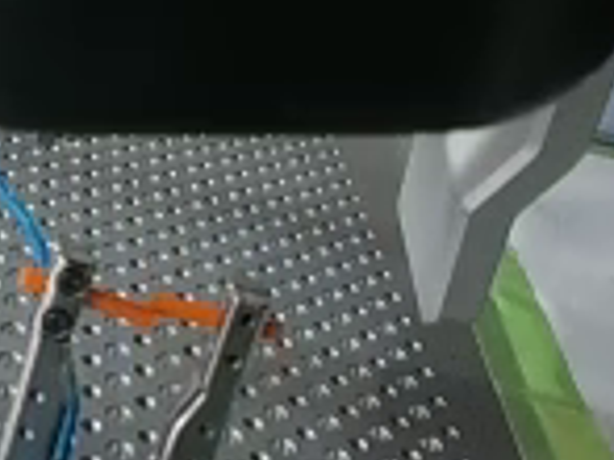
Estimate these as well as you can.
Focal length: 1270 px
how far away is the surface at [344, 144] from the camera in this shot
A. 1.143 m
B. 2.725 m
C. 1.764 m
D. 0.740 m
D.
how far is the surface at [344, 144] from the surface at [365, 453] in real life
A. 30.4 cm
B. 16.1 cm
A.
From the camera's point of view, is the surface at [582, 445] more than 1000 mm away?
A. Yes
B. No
B.
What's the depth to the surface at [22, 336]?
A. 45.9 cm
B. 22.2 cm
A.
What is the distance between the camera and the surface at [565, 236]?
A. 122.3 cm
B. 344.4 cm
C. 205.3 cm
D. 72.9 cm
D.
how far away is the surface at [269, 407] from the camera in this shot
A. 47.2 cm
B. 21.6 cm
A.
